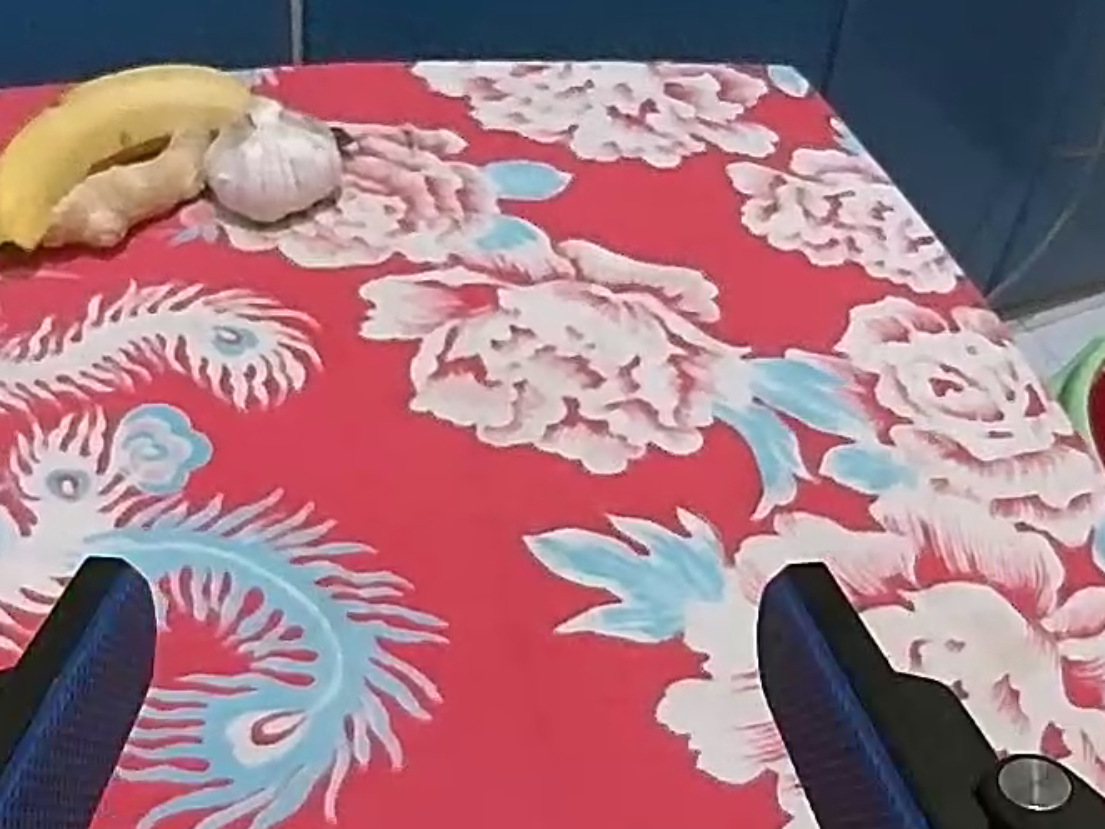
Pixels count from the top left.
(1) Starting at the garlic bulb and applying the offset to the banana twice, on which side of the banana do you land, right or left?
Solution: Left.
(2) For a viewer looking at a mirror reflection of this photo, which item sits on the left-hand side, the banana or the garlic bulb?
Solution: The garlic bulb.
